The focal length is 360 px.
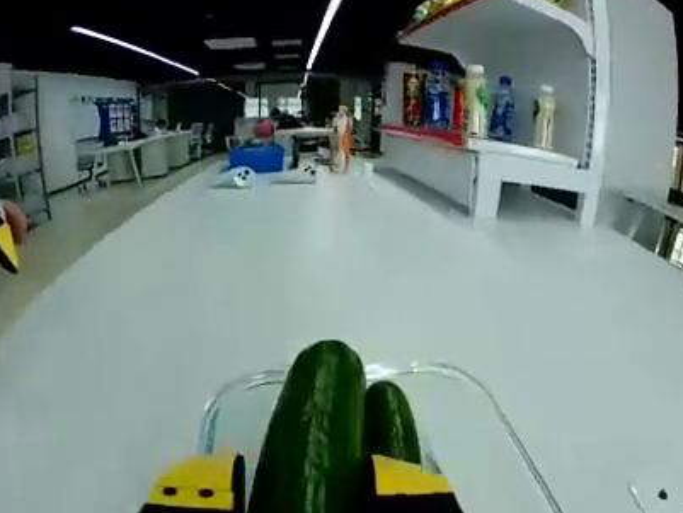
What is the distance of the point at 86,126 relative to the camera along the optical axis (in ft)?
17.15

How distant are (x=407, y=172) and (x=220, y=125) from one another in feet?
21.30

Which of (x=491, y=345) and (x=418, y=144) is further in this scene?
(x=418, y=144)

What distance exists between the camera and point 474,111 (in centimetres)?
73.9

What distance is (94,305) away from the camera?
1.084 ft

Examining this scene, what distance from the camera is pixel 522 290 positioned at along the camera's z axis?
0.41 meters

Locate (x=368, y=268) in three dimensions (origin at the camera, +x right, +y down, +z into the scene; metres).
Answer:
(0.035, 0.015, 0.452)

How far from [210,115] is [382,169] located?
6318 millimetres

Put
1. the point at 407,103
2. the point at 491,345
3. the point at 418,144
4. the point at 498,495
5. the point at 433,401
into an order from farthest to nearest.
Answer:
the point at 407,103 > the point at 418,144 > the point at 491,345 > the point at 433,401 > the point at 498,495

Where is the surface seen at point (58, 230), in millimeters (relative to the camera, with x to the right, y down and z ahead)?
(-3242, -371, 3209)

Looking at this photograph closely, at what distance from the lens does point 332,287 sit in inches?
15.75

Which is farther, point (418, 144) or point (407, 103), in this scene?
point (407, 103)

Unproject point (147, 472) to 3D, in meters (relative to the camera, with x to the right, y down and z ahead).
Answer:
(-0.111, 0.125, 0.158)

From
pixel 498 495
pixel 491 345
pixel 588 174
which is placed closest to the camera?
pixel 498 495

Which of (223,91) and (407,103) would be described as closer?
(407,103)

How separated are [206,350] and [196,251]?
0.25m

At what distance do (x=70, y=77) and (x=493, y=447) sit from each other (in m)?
7.48

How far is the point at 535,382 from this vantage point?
0.824 ft

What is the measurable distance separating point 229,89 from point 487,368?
7324 millimetres

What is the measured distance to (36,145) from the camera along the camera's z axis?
3.44m

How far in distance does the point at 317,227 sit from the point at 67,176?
6.66m

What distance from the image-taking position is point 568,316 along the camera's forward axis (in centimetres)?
35.4

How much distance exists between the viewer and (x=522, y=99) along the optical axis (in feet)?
2.92
